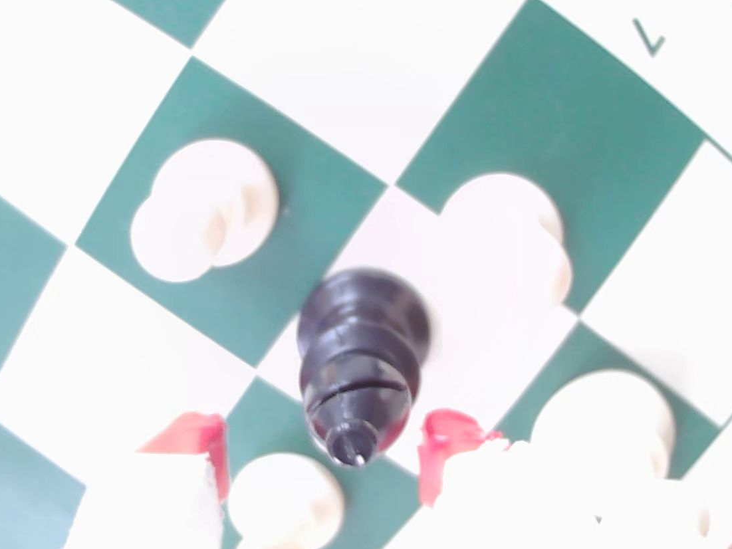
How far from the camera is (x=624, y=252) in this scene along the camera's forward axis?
12.7cm

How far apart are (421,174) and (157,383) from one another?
0.06m

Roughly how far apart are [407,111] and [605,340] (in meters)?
0.05

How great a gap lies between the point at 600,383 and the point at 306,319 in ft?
0.16

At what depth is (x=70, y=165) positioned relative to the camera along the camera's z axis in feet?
0.41

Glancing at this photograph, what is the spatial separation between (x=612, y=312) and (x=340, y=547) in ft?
0.20

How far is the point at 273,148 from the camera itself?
4.90 inches

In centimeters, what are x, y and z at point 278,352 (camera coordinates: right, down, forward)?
(-1.4, 1.3, 13.2)

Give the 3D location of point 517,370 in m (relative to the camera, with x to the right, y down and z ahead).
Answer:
(0.025, 0.016, 0.132)

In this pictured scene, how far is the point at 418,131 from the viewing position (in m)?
0.12

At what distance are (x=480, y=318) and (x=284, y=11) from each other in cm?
5.7

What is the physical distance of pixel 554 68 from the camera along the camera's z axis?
0.12m

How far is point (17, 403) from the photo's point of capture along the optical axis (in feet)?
0.44

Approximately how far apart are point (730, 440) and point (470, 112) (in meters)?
0.08

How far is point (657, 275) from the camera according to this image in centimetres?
12.8

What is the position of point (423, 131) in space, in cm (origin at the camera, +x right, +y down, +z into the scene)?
(0.9, -2.2, 12.4)

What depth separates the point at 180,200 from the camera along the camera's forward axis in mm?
109

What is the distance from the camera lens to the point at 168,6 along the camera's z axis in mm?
120
